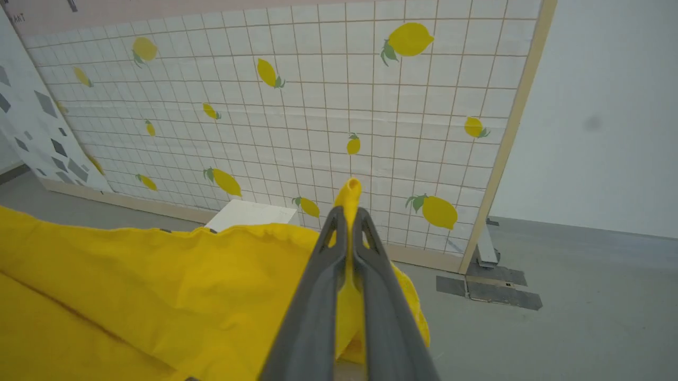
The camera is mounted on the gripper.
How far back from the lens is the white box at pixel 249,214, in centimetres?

Approximately 73.7 cm.

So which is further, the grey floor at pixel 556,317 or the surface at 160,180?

The surface at 160,180 is farther.

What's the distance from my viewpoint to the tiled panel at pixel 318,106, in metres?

0.545 m or so.

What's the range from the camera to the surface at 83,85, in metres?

0.705 m, roughly.

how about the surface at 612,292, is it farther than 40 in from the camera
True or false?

False

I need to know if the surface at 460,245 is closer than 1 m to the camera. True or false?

True

